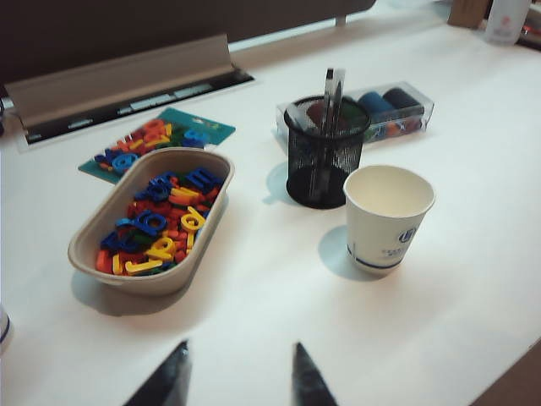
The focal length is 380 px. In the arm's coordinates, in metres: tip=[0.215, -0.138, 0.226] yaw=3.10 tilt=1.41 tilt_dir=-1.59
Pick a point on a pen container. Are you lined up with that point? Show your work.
Pen container: pixel (325, 152)
Spot straight below the gripper: below the image
Error right in the image ~ 0.044 m
Error up in the image ~ 0.283 m
Image right, in the arm's axes = (cos(yaw), sin(yaw)) = (cos(3.10), sin(3.10)) = (-0.999, 0.042)
Image up, in the arm's axes = (-sin(yaw), cos(yaw)) = (-0.042, -0.999)
Move = error right * image right + error up * image up = 0.044 * (-0.999, 0.042) + 0.283 * (-0.042, -0.999) = (-0.056, -0.281) m
New position = tip + move = (0.215, -0.138) + (-0.056, -0.281) = (0.159, -0.419) m
Length of the move = sqrt((-0.056)**2 + (-0.281)**2) = 0.287 m
Lined up (within 0.02 m)? 0.287 >= 0.02, so no
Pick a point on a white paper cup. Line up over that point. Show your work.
White paper cup: pixel (386, 217)
Spot straight below the gripper: below the image
Error right in the image ~ 0.084 m
Error up in the image ~ 0.179 m
Image right, in the arm's axes = (cos(yaw), sin(yaw)) = (cos(3.10), sin(3.10)) = (-0.999, 0.042)
Image up, in the arm's axes = (-sin(yaw), cos(yaw)) = (-0.042, -0.999)
Move = error right * image right + error up * image up = 0.084 * (-0.999, 0.042) + 0.179 * (-0.042, -0.999) = (-0.091, -0.175) m
New position = tip + move = (0.215, -0.138) + (-0.091, -0.175) = (0.124, -0.313) m
Length of the move = sqrt((-0.091)**2 + (-0.175)**2) = 0.197 m
Lined up before the move (within 0.02 m)? 0.197 >= 0.02, so no
